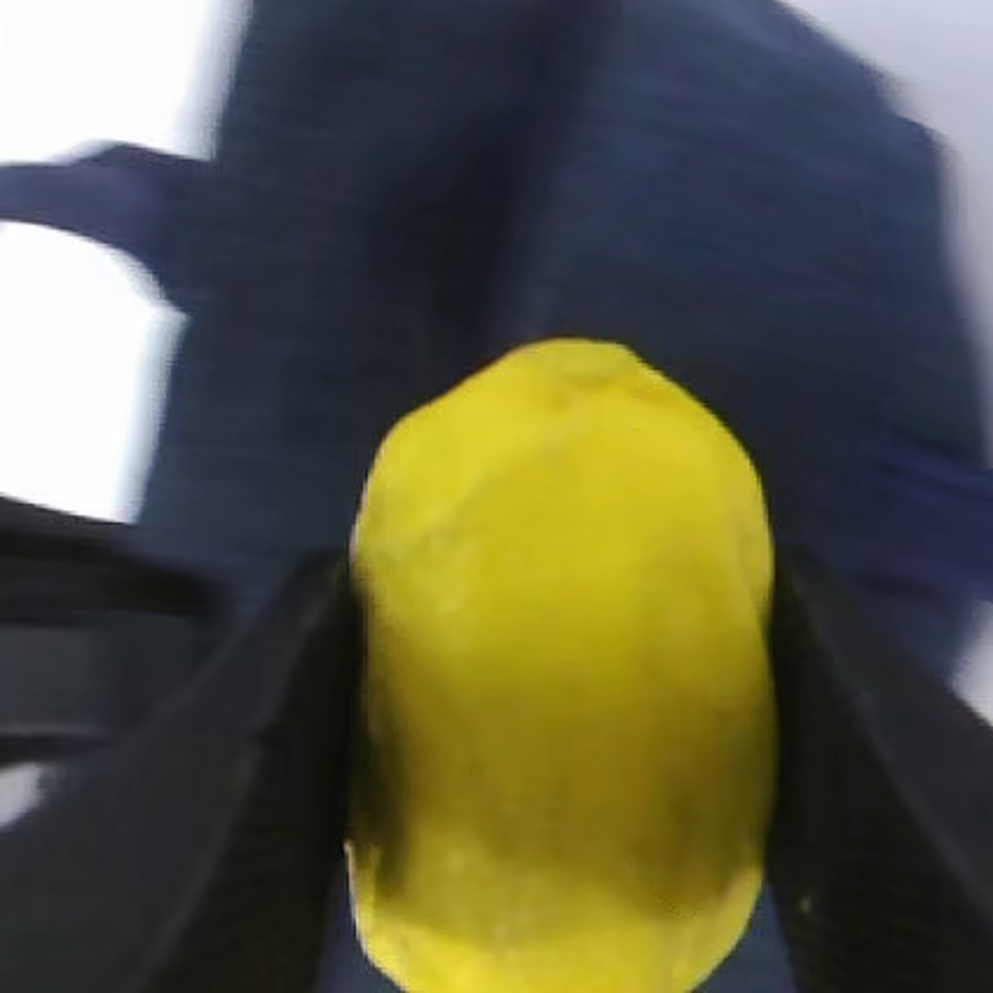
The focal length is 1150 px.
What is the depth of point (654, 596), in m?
0.099
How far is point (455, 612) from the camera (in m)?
0.098
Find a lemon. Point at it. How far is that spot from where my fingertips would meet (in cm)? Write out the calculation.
Where the fingertips would meet: pixel (554, 629), depth ≈ 12.1 cm
Lemon: pixel (560, 668), depth ≈ 9.6 cm
Forward = object depth − fingertip depth = 9.6 − 12.1 = -2.5 cm
Right of the fingertips ≈ 0.1 cm
Down from the fingertips ≈ -0.2 cm
Straight-line distance = √(forward² + right² + down²) = √((-2.5)² + 0.1² + (-0.2)²) = 2.5 cm
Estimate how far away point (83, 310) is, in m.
0.557
